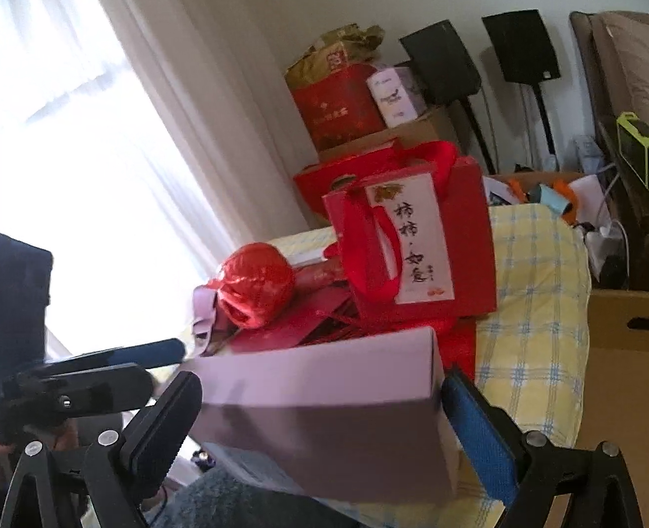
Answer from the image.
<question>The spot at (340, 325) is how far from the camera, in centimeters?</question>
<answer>Roughly 27.1 cm.</answer>
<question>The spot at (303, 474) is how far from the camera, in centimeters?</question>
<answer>Roughly 13.5 cm.</answer>
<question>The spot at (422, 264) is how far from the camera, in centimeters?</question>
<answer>Roughly 21.7 cm.</answer>
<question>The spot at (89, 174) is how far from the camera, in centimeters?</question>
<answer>Roughly 51.7 cm.</answer>
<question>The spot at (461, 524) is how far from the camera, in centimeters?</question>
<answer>Roughly 11.5 cm.</answer>
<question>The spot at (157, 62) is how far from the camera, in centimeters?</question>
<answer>Roughly 51.1 cm.</answer>
